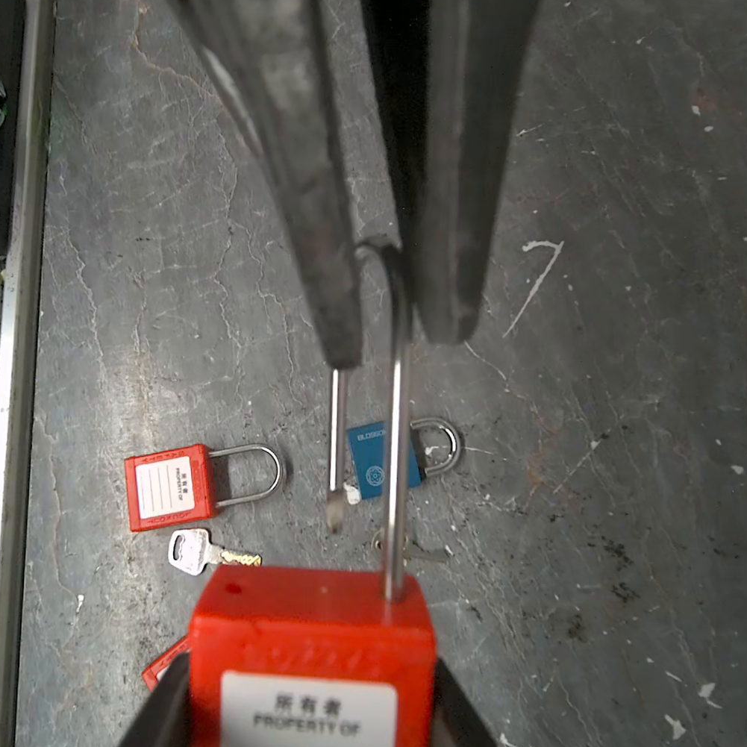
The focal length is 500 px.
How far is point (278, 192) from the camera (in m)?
0.061
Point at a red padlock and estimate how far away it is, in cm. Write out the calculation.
Pixel: (171, 479)
Opposite edges: (127, 495), (284, 466)
Apparent span = √((284 − 127)² + (495 − 466)²) = 160 px
Real span ≈ 8.7 cm
Depth = focal length × real span ÷ apparent span = 500 × 8.7 ÷ 160 = 27.2 cm
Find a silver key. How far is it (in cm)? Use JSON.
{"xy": [196, 551], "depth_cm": 28.8}
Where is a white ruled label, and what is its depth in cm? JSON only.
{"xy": [305, 734], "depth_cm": 7.8}
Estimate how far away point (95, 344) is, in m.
0.316
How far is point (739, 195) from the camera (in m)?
0.314
